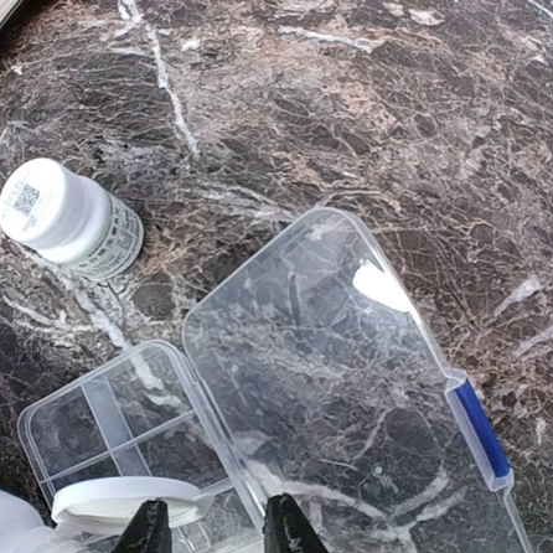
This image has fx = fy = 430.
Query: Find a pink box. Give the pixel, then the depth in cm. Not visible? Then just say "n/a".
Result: n/a
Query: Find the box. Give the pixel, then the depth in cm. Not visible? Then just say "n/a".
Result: (123, 423), 14 centimetres
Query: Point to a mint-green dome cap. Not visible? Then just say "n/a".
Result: n/a
